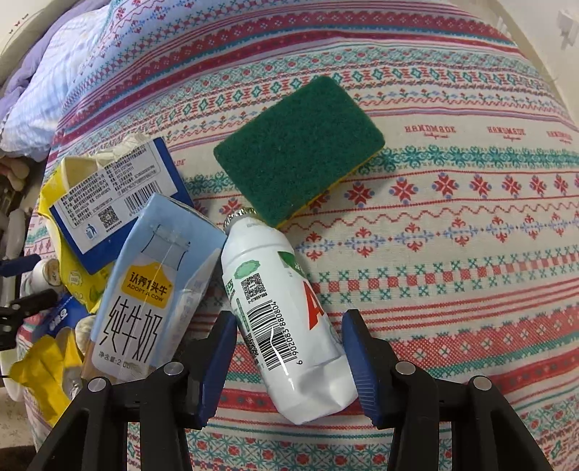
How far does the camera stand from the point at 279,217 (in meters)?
0.121

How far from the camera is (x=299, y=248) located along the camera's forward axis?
13.5 cm

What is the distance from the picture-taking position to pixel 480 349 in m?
0.098

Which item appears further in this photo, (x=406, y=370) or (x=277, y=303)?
(x=277, y=303)

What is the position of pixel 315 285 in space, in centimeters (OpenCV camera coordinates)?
(1.6, 2.5, 12.9)

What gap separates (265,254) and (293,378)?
57 millimetres

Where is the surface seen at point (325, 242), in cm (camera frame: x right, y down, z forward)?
(2.2, 0.2, 13.2)

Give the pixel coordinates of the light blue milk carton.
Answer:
(152, 286)

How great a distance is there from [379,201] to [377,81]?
0.100 metres

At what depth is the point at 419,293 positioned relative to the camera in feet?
0.374

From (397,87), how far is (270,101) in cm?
9.8

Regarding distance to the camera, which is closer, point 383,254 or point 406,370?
point 406,370

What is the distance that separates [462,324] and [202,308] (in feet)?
0.518

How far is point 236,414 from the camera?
12.2 centimetres

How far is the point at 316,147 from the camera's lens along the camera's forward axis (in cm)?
11.7

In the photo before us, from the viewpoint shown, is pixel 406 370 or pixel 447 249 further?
pixel 447 249

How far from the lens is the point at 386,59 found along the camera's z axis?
0.473ft

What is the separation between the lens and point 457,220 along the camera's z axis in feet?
0.380
